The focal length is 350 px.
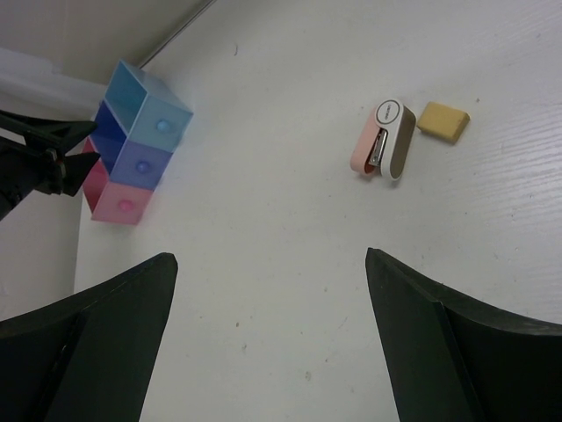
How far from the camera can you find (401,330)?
4.17 inches

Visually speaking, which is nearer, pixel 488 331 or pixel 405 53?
pixel 488 331

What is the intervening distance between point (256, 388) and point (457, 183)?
0.926 feet

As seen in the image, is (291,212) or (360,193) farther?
(291,212)

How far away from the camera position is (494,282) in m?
0.239

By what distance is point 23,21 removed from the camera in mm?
653

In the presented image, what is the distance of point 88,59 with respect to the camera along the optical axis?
0.759 m

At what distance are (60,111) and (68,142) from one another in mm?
554

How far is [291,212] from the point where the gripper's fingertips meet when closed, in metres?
0.224

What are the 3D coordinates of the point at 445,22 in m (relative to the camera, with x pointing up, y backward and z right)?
(0.161, -0.290, 0.138)

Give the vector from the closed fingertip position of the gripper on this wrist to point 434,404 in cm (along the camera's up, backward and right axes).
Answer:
(-2.8, 6.5, 4.2)

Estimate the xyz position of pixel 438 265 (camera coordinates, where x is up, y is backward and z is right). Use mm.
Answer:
(-40, -265, 120)

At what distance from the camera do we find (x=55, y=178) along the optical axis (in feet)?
1.527

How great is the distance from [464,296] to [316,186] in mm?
267

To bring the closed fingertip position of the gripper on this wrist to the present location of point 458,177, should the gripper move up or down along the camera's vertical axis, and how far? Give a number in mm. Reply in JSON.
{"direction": "up", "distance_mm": 47}

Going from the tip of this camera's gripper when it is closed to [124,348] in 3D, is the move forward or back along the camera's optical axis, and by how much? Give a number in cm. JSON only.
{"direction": "back", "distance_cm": 4.9}

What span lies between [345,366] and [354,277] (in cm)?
7.8

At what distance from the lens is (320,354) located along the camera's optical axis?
12.65 inches

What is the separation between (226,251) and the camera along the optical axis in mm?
433

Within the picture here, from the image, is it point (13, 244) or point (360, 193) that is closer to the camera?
point (360, 193)

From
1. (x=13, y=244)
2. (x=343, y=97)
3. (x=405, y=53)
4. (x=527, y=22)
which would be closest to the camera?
(x=527, y=22)

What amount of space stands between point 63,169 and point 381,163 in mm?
422

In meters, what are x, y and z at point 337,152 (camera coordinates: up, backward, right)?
(0.060, -0.344, 0.054)

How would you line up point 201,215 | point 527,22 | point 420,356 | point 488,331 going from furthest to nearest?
point 201,215, point 527,22, point 420,356, point 488,331

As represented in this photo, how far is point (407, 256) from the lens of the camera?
0.282 meters

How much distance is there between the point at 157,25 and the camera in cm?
66.2

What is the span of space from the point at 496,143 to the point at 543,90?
4.4 centimetres
